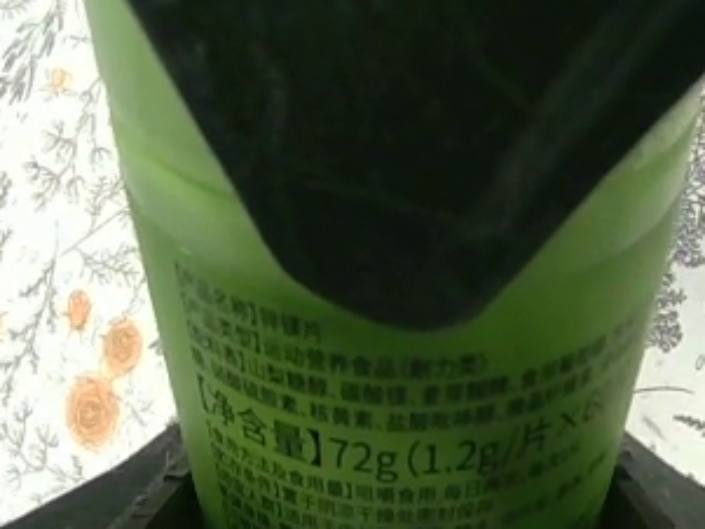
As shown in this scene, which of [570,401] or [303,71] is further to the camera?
[570,401]

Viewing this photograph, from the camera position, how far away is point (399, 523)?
0.281 ft

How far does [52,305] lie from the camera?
0.519 meters

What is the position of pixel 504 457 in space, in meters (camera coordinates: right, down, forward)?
(0.014, 0.017, 0.081)

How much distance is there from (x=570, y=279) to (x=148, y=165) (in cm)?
3.3

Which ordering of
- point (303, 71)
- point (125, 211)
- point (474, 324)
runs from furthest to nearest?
point (125, 211)
point (474, 324)
point (303, 71)

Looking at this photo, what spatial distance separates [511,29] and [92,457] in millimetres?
488

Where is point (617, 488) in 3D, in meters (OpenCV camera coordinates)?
(0.030, 0.026, 0.102)

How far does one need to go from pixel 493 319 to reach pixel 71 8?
51.3cm

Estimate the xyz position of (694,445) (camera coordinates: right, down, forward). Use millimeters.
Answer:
(126, 67, 326)

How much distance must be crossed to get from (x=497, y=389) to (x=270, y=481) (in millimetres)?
25

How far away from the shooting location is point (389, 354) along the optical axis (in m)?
0.072

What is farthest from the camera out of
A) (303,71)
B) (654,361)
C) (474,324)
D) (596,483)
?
(654,361)

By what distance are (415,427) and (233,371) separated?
0.017 meters

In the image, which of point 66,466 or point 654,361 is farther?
point 66,466

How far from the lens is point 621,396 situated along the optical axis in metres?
0.088

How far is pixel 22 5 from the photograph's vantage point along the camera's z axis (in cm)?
55.5

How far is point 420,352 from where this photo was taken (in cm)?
7.1

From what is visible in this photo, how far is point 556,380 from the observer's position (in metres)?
0.077

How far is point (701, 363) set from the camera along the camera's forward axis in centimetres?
32.7

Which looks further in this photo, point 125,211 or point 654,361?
point 125,211

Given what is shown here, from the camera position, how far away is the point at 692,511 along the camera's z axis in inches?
3.57

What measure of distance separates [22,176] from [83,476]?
177mm
